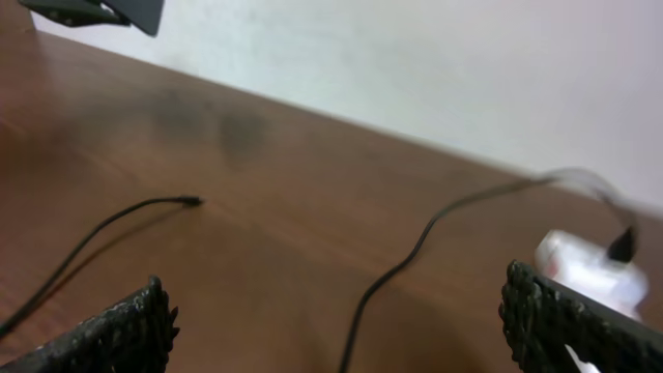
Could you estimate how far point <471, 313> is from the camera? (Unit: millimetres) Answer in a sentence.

The distance between the lens and point <471, 313> is 307 millimeters.

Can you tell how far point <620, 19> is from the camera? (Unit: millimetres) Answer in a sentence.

The distance from the camera to point <620, 19> is 437 millimeters.

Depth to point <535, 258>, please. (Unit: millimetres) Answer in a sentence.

Point <535, 258> is at a depth of 385 millimeters.

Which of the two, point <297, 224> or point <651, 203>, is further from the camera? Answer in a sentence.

Given point <297, 224> and point <651, 203>, the farther one from the lens is point <651, 203>.

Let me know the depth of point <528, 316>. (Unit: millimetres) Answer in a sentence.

The depth of point <528, 316> is 84 millimeters.

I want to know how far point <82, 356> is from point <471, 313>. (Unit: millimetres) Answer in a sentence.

The 3D distance between point <82, 356> and point <471, 313> comes to 314 millimeters.

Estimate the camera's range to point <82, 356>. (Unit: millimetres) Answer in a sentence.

The distance from the camera to point <82, 356> is 62 millimeters.

